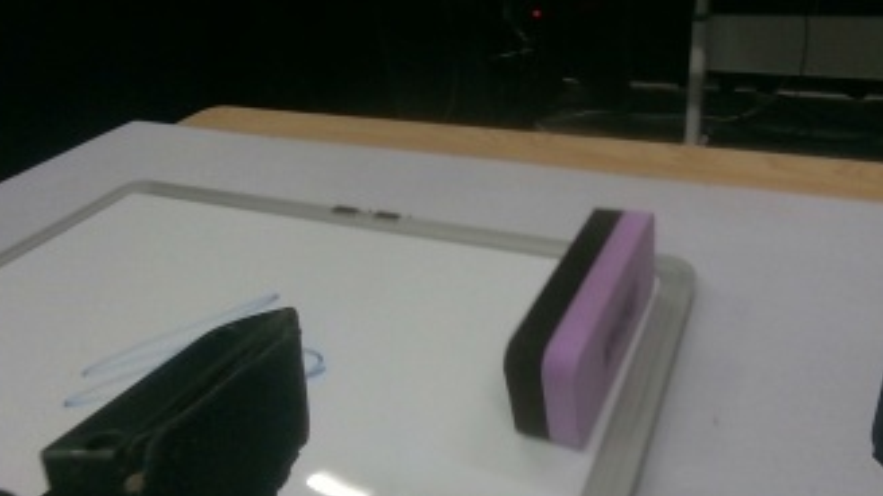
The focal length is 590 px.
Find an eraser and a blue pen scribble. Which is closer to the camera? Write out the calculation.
Eraser: at (566, 346), depth ≈ 20.9 cm
Blue pen scribble: at (119, 367), depth ≈ 29.9 cm
Depths: 20.9 < 29.9
Closer to the camera: eraser
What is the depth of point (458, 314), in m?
0.30
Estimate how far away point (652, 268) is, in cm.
29.2
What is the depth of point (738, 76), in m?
1.82
